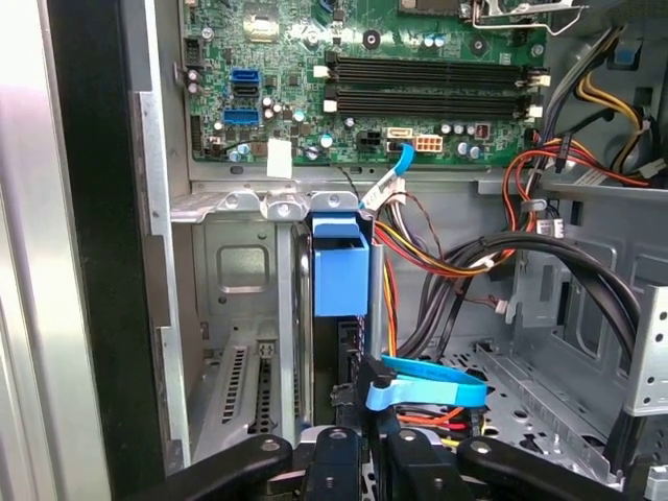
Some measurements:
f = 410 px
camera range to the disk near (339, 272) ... 161 millimeters
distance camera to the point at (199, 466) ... 97 millimeters
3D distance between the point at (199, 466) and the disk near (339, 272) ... 85 millimeters
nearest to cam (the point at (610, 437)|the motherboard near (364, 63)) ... The point at (610, 437)
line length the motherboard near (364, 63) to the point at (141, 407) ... 245 millimeters
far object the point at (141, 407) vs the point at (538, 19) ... The point at (538, 19)
